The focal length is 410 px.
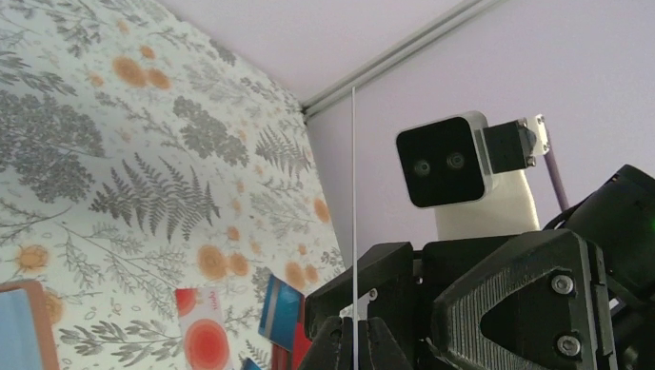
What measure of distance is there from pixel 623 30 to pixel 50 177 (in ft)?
2.55

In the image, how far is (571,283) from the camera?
0.14 m

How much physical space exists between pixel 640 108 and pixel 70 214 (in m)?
0.73

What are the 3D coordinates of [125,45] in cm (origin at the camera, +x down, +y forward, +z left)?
(-16.5, 49.8, 23.8)

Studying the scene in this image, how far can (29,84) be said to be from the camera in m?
0.38

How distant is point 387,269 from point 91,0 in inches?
19.48

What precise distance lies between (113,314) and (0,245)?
9.4 centimetres

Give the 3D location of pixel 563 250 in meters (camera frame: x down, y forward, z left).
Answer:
(0.024, 0.143, -0.085)

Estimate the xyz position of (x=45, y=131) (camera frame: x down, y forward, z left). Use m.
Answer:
(-0.046, 0.367, 0.244)

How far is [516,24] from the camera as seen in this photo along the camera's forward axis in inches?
27.95

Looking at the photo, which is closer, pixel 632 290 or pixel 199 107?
pixel 632 290

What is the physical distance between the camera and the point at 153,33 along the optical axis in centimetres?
55.3

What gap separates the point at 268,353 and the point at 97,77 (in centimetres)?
35.0

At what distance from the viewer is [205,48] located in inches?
25.28

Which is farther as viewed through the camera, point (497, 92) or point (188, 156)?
point (497, 92)

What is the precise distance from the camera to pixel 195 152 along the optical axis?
51.7 centimetres

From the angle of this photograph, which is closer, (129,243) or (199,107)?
(129,243)

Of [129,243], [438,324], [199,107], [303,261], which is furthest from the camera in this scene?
[303,261]

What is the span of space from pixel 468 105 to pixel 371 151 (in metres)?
0.20

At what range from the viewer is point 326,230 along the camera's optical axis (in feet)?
2.30

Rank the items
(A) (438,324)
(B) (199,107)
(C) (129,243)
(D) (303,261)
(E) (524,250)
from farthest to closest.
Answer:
(D) (303,261)
(B) (199,107)
(C) (129,243)
(E) (524,250)
(A) (438,324)

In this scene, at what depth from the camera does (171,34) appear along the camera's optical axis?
1.925ft

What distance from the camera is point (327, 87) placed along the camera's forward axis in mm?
869
